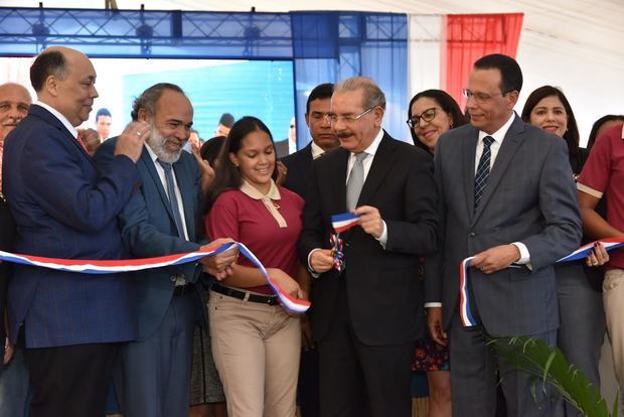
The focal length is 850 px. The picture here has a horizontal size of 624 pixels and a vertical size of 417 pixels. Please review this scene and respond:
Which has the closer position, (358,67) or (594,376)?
(594,376)

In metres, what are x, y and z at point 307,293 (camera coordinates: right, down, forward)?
(-0.02, 0.41, 4.05)

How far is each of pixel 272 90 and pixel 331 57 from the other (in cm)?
75

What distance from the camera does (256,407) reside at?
3.75m

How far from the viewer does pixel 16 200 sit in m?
3.35

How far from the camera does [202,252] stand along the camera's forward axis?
362cm

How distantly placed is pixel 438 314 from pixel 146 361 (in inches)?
52.2

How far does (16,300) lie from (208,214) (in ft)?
3.23

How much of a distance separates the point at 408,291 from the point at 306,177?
1.26 metres

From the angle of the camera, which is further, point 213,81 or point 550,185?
point 213,81

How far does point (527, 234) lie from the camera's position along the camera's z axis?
3.70 metres

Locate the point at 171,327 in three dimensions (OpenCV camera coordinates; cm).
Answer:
(-62, 52, 372)

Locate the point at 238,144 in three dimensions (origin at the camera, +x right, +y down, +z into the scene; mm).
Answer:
(-348, -301, 3988)

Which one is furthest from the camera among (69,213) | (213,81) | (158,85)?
(213,81)

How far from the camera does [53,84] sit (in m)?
3.47

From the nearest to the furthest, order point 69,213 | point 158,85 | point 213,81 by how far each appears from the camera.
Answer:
1. point 69,213
2. point 158,85
3. point 213,81

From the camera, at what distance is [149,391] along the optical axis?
11.9ft

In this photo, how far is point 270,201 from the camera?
157 inches

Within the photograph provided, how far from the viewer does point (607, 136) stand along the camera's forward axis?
4102 millimetres

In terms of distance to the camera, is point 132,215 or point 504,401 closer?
point 132,215

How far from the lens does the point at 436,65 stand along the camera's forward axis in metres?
9.94

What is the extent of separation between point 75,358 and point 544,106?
9.42 ft

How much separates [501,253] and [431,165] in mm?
526
